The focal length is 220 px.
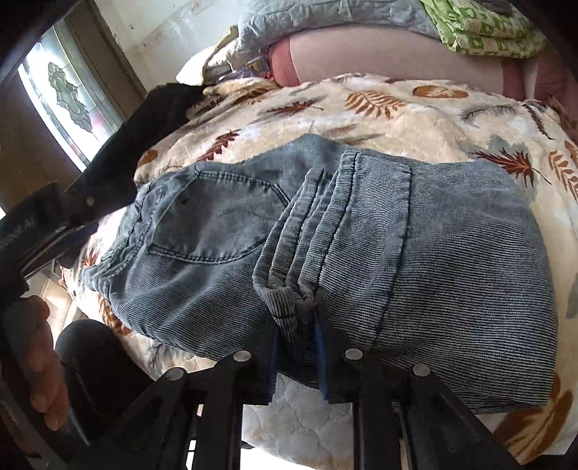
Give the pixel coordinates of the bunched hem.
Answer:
(289, 300)

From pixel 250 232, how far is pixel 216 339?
89mm

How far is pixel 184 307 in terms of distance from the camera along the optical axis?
0.13 m

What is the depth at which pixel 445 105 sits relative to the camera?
244 millimetres

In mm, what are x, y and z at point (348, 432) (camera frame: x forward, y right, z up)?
(94, 32, -102)

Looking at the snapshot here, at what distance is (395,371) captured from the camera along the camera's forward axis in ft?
0.22

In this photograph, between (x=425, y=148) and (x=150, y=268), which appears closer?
(x=150, y=268)

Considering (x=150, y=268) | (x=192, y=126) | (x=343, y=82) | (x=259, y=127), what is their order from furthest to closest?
(x=192, y=126)
(x=343, y=82)
(x=259, y=127)
(x=150, y=268)

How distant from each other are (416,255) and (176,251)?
17.4cm

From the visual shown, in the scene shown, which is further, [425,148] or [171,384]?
[425,148]

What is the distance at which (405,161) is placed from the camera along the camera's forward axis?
0.17m

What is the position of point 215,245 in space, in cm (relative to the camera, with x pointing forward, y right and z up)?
(17.0, -6.2, 0.7)

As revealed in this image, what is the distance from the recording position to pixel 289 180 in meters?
0.20

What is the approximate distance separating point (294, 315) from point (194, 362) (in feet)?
0.33

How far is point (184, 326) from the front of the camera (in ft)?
0.39

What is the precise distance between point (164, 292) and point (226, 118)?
0.46 m

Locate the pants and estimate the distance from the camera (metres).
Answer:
[452,253], 0.101 metres

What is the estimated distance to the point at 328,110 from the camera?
12.29 inches

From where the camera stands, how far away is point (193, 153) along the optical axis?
0.36 m
